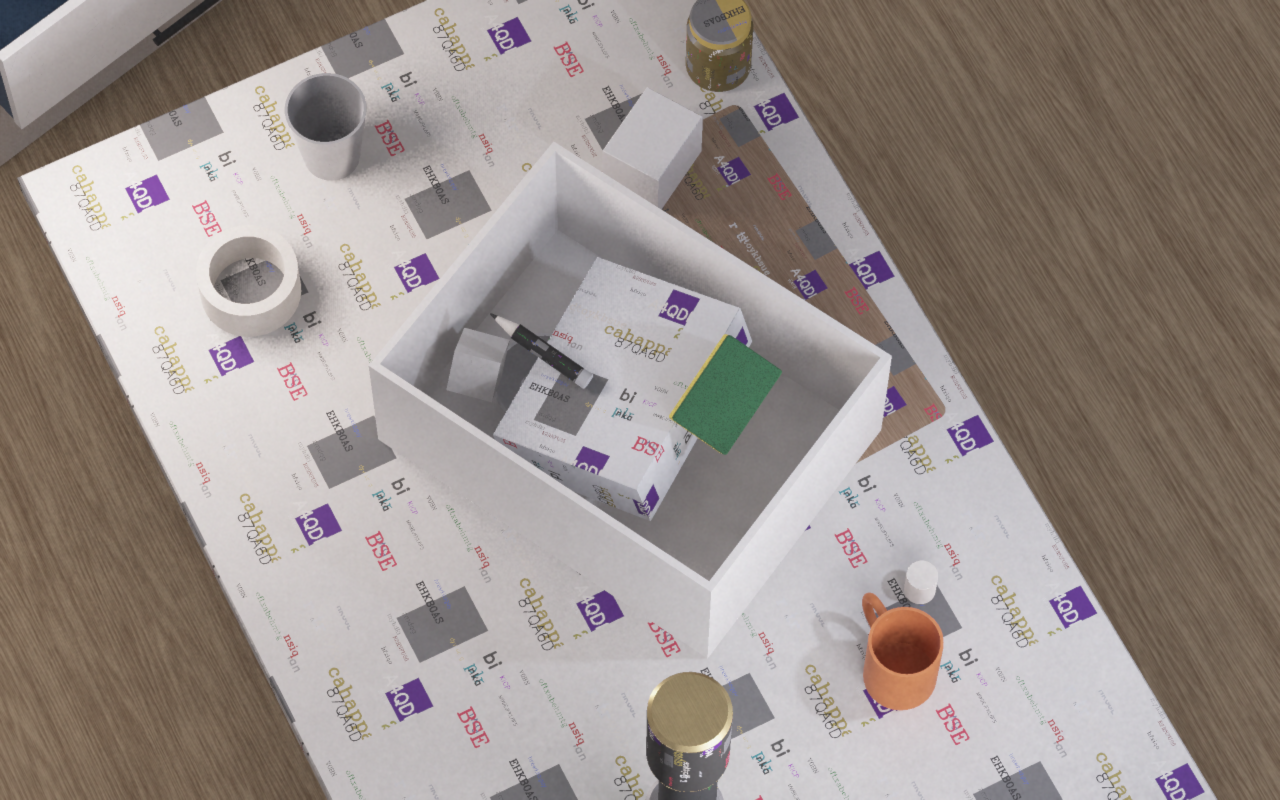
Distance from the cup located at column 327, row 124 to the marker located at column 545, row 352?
0.4 m
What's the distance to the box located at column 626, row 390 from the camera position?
3.8 m
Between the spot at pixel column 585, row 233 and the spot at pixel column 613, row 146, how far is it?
0.1 m
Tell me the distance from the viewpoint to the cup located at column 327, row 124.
4.1 m
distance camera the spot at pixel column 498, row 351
3.9 m
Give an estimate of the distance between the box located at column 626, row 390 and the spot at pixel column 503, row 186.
0.3 m
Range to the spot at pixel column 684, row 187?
4.1 m
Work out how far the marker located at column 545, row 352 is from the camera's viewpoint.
3.8 m
